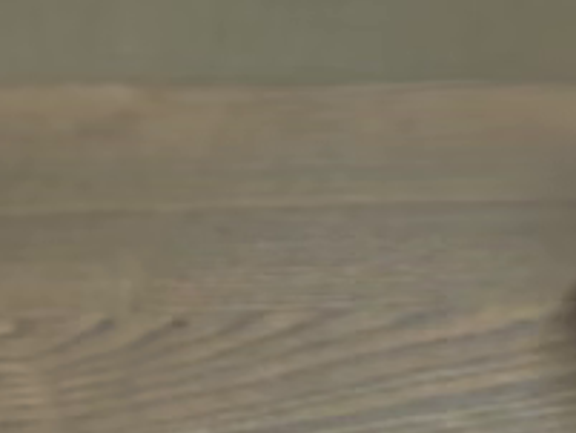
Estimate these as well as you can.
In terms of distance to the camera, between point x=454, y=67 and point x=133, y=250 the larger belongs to point x=454, y=67.
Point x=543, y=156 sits 0.53m from the camera.
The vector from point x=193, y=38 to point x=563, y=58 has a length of 0.25m.
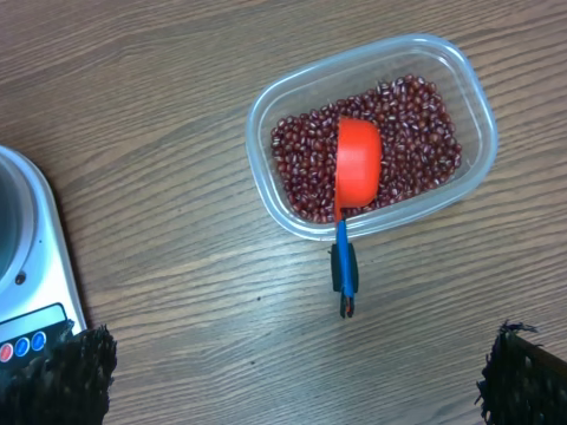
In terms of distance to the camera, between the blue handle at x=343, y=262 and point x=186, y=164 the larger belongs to point x=186, y=164.
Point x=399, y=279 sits 0.31m from the camera.
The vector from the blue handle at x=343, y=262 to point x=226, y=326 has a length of 0.16m.
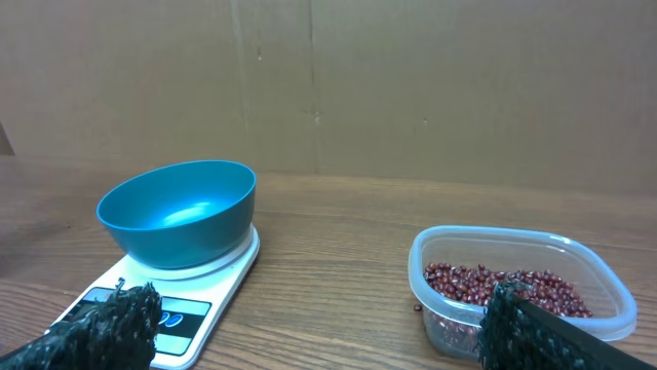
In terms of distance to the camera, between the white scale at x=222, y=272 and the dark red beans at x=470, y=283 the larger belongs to the white scale.
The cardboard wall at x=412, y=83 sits 0.55m from the camera.
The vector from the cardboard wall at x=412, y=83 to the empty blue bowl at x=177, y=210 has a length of 0.41m.
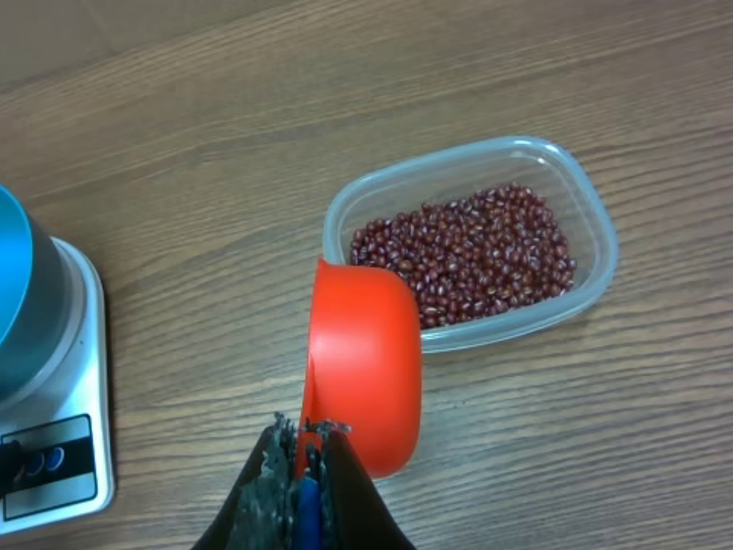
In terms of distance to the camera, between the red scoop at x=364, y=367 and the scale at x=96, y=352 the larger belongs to the scale.
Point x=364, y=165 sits 0.40m from the camera.
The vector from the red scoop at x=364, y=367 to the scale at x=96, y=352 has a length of 0.29m.
